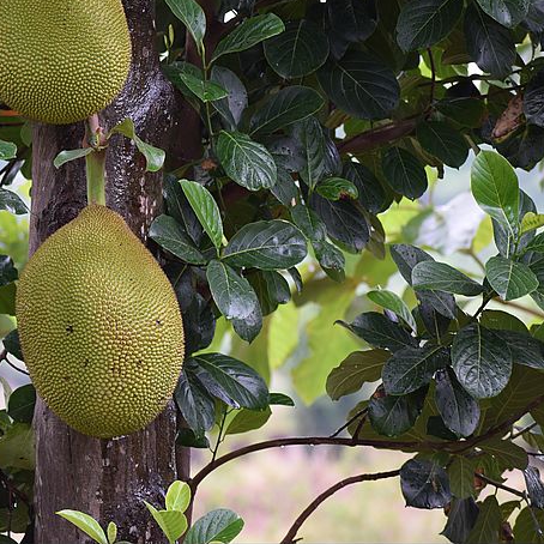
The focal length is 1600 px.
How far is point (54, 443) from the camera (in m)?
2.460
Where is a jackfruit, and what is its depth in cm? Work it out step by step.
Pixel: (100, 327)
Edge pixels: (80, 212), (119, 435)
Size in pixels = sqrt((119 - 80)^2 + (435 - 212)^2) = 226 px
Actual size ≈ 31.8 cm
Distance = focal length * actual size / size in pixels = 1600 * 31.8 / 226 = 225.1 cm
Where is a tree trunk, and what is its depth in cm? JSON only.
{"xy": [139, 203], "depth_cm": 248.1}
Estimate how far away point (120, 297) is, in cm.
223.6
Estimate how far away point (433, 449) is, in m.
2.759
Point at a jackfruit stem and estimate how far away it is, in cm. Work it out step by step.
Pixel: (96, 163)
Edge pixels: (95, 114), (96, 203)
Size in pixels = sqrt((96 - 95)^2 + (203 - 114)^2) = 89 px
Actual size ≈ 13.2 cm
Distance = focal length * actual size / size in pixels = 1600 * 13.2 / 89 = 237.3 cm
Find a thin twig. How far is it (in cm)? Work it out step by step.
Pixel: (327, 495)
Edge pixels: (282, 538), (398, 470)
Size in pixels = sqrt((398 - 282)^2 + (538 - 470)^2) = 134 px
Actual size ≈ 22.5 cm
Distance = focal length * actual size / size in pixels = 1600 * 22.5 / 134 = 268.7 cm
